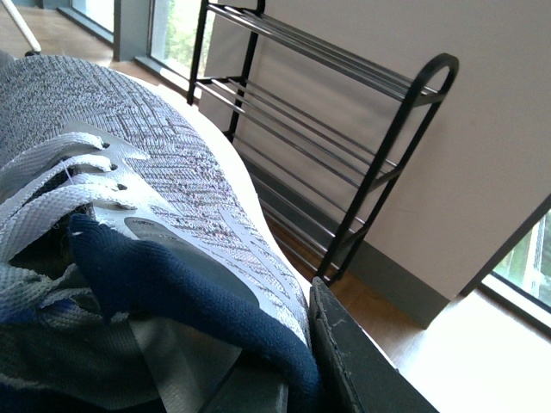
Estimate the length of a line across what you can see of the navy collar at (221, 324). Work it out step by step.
True size ≈ 5.6 cm
Opposite edges: (73, 254), (318, 371)
Size in pixels = √((318 - 73)² + (371 - 254)²) = 272 px
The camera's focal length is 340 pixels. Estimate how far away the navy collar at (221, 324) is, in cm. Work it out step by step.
Distance from the camera = focal length · true size / size in pixels = 340 · 5.6 / 272 = 7.0 cm
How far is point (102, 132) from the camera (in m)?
0.132
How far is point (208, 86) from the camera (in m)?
0.841
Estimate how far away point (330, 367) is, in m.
0.072
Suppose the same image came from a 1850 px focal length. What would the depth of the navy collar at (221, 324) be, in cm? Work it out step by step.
Distance from the camera = focal length · true size / size in pixels = 1850 · 5.6 / 272 = 38.1 cm
